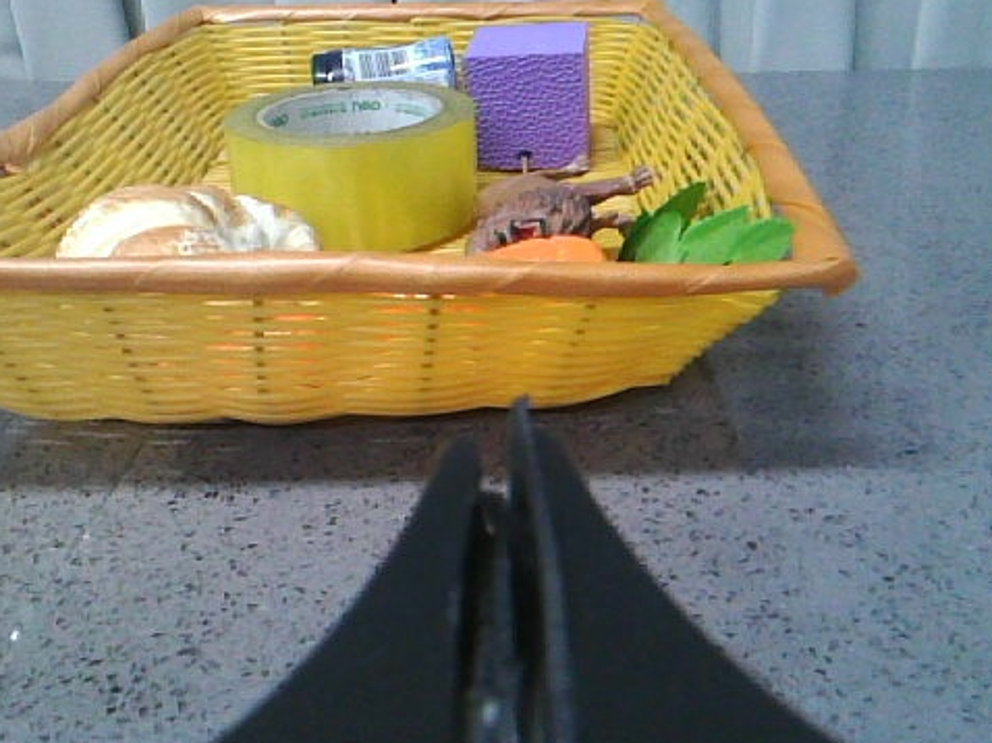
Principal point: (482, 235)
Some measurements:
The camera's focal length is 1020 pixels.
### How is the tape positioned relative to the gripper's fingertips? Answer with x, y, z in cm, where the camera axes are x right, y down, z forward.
(-5.6, -6.1, 28.9)

